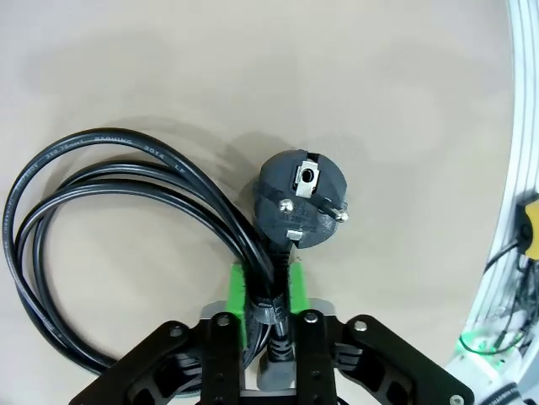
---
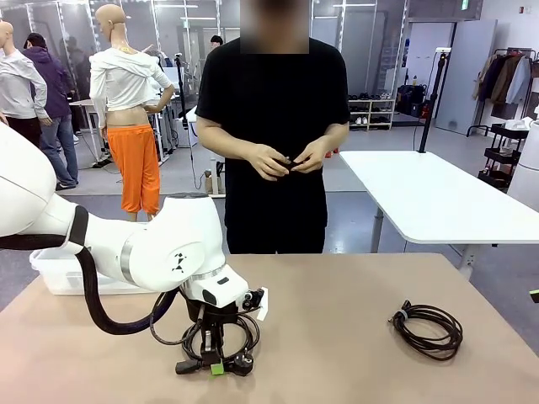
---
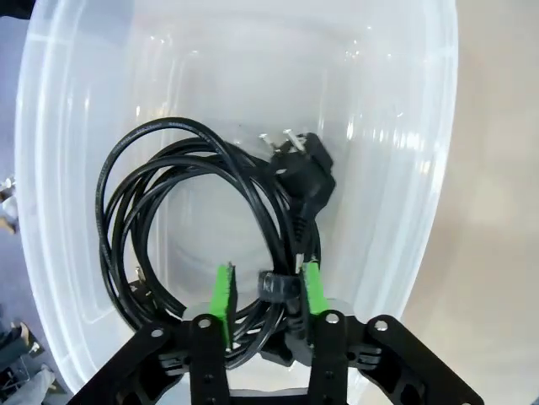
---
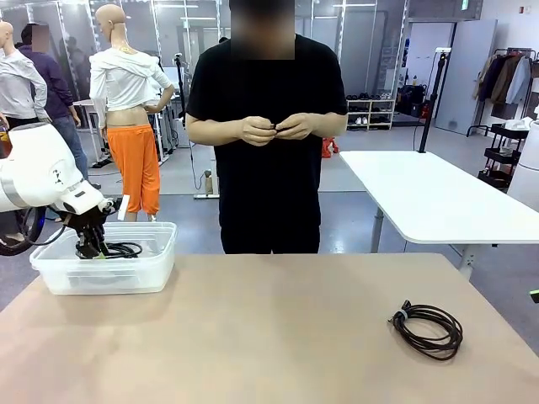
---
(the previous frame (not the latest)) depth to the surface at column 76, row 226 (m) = 0.189
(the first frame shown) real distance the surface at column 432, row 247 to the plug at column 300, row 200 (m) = 0.110
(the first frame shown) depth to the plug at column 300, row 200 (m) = 0.109
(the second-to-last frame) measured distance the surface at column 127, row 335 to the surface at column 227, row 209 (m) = 0.167
